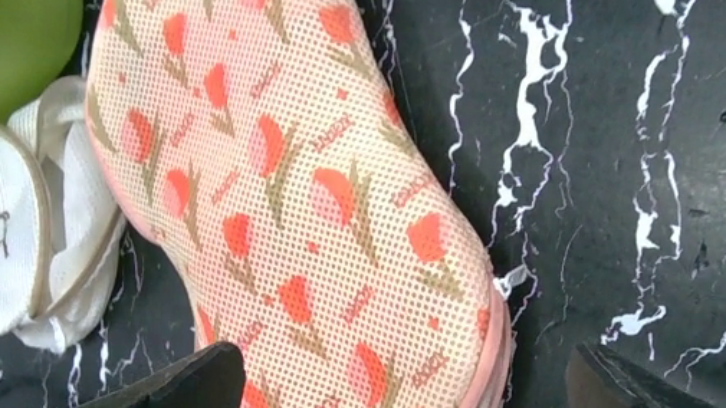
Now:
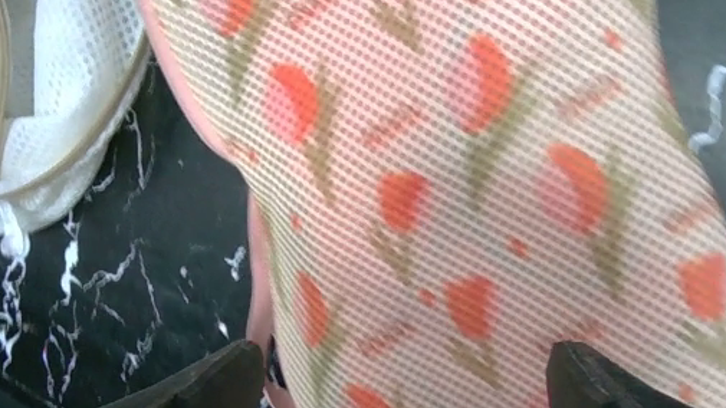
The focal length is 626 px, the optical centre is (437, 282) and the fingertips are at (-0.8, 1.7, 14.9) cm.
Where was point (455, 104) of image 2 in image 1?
[256, 162]
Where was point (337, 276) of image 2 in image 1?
[214, 300]
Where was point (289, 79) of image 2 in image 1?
[174, 178]
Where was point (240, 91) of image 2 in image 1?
[152, 194]
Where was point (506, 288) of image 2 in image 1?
[310, 278]
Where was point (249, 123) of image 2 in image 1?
[158, 212]
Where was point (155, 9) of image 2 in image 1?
[104, 158]
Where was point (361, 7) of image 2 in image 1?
[205, 121]
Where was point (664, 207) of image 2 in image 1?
[394, 192]
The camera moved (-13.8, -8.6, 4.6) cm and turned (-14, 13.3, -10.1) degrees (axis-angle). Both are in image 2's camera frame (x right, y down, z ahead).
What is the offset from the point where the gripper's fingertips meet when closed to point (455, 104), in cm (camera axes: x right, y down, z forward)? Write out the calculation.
Same point in image 1: (256, 162)
Lens distortion: small
Without the rotation = (256, 162) rotated by (14, -13.3, 10.1) degrees = (102, -82)
Shift in x = 102 - 455 = -353 px
Pixels from centre = 102 - 437 = -335 px
Depth = (focal length * move right - pixels from centre * move ahead) / shift = (626 * (-13.8) - (-335) * 4.6) / (-353) = (-8638.8 - (-1541)) / (-353) = -7097.8 / (-353) = 20.1 cm
Right of the camera = (x - centre x) * depth / focal length = (455 - 437) * 20.1 / 626 = 0.6 cm
Down from the camera = (y - centre y) * depth / focal length = (104 - 282) * 20.1 / 626 = -5.7 cm
From the fingertips = (right, down, depth) - fingertips = (0.6, -5.7, 20.1) - (-0.8, 1.7, 14.9) = (1.4, -7.4, 5.2) cm
Between the fingers? no
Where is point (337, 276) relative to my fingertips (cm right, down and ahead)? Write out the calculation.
Same point in image 1: (214, 300)
Lens distortion: small
Without the rotation = (214, 300) rotated by (14, -13.3, 10.1) degrees = (36, 77)
Shift in x = 36 - 337 = -301 px
Pixels from centre = 36 - 437 = -401 px
Depth = (focal length * move right - pixels from centre * move ahead) / shift = (626 * (-13.8) - (-401) * 4.6) / (-301) = (-8638.8 - (-1844.6)) / (-301) = -6794.2 / (-301) = 22.6 cm
Right of the camera = (x - centre x) * depth / focal length = (337 - 437) * 22.6 / 626 = -3.6 cm
Down from the camera = (y - centre y) * depth / focal length = (276 - 282) * 22.6 / 626 = -0.2 cm
From the fingertips = (right, down, depth) - fingertips = (-3.6, -0.2, 22.6) - (-0.8, 1.7, 14.9) = (-2.8, -1.9, 7.7) cm
Between the fingers? no
